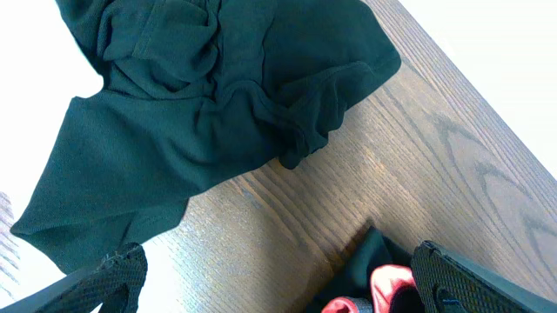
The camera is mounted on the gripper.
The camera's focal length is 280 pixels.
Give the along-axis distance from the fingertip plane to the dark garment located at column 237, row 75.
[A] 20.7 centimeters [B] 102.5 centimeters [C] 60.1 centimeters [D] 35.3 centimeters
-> A
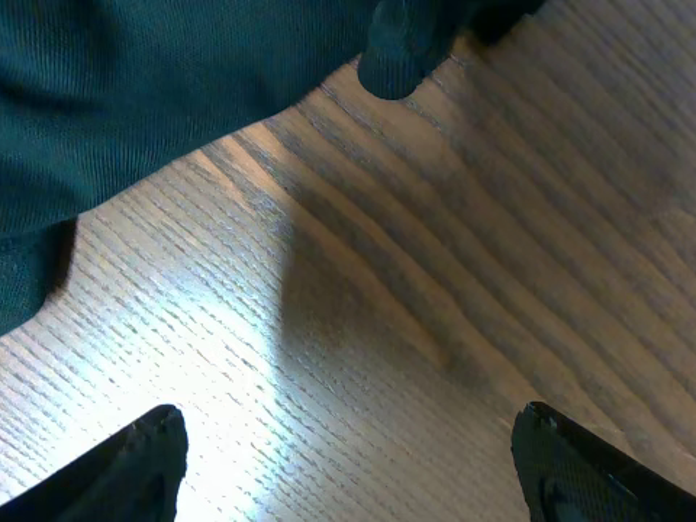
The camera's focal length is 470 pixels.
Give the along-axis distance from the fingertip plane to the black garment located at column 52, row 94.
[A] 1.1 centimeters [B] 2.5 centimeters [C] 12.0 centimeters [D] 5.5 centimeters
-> D
